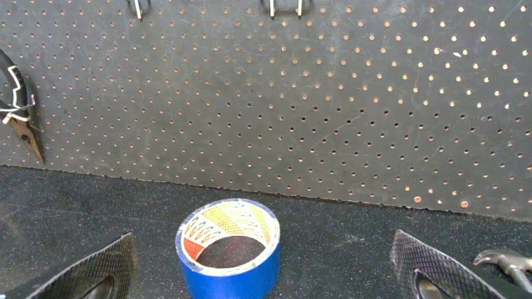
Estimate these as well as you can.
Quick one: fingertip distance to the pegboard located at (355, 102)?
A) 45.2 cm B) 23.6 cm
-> B
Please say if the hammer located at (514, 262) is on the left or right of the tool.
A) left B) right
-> B
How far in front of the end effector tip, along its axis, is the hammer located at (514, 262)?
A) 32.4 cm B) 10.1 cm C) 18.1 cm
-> B
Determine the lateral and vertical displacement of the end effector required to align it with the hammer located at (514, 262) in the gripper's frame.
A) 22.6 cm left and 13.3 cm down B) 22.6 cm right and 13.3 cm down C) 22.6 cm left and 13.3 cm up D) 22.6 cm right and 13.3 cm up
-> B
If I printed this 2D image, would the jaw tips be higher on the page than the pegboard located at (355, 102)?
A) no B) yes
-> A
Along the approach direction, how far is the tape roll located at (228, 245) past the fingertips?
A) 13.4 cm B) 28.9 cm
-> A
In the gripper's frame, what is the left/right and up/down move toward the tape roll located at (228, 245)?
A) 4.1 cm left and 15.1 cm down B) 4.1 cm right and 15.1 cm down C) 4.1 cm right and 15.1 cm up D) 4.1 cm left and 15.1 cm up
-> A
